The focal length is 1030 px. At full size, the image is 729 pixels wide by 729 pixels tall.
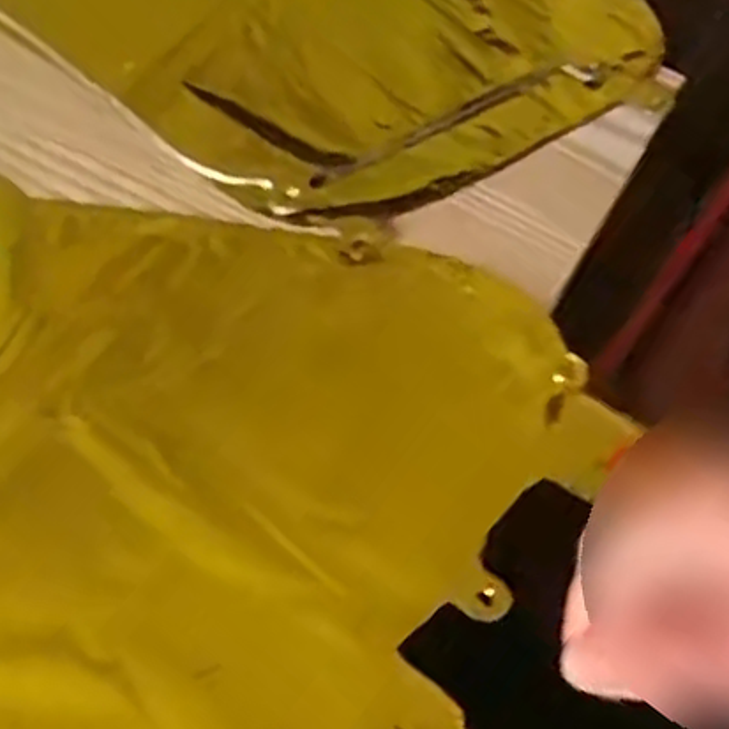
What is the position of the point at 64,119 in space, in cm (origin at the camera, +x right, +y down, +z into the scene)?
(-12.3, -10.1, 41.2)

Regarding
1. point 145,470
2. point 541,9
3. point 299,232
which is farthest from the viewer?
point 541,9

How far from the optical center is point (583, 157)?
43.2 centimetres

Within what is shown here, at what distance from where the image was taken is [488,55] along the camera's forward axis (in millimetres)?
456

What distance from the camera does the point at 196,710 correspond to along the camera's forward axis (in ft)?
0.987

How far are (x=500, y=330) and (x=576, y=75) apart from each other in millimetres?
147

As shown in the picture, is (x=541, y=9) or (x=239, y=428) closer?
(x=239, y=428)

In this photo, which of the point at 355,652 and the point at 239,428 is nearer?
the point at 355,652

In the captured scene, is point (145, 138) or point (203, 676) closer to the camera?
point (203, 676)

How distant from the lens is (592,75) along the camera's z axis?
459 millimetres

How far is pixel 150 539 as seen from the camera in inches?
12.80

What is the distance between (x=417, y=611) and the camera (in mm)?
326

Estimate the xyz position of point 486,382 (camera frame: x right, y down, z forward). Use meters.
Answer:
(0.042, 0.006, 0.363)

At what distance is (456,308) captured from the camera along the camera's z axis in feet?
1.255

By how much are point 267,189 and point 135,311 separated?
0.078m

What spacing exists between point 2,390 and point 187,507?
0.079 meters

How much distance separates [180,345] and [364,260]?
78mm

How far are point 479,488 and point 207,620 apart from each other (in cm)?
9.9

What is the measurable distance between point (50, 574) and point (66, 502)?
24 mm

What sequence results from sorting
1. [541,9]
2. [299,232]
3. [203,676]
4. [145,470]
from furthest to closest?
[541,9] → [299,232] → [145,470] → [203,676]

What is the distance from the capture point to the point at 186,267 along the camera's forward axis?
0.380 metres

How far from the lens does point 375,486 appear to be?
0.345 meters

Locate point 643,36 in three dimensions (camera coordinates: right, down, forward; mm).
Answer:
(126, -149, 473)
